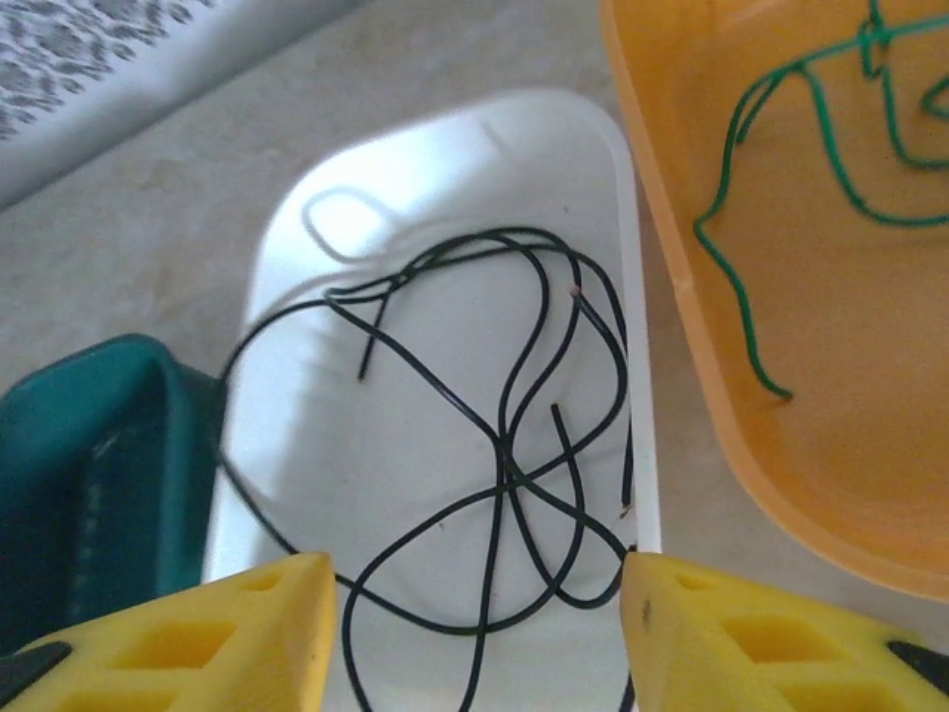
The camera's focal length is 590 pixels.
<question>How far should I advance the hand so its fingertips are level with the white tray seen at 447,125?</question>
<answer>roughly 18.3 cm</answer>
<question>Is the white tray seen at 447,125 left or right of the gripper, and by how much?</question>
<answer>1.1 cm to the left</answer>
<question>up or down in the cam view to aim at the white tray seen at 447,125</question>
<answer>up</answer>
